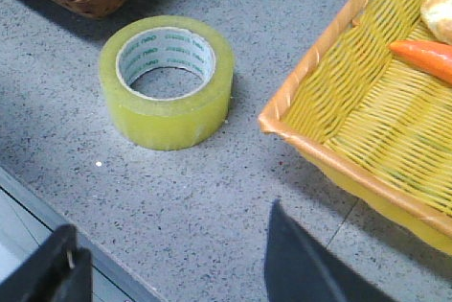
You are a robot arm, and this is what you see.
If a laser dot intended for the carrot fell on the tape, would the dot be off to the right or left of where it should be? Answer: left
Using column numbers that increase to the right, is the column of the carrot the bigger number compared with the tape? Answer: yes
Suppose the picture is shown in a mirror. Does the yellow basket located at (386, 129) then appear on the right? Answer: no
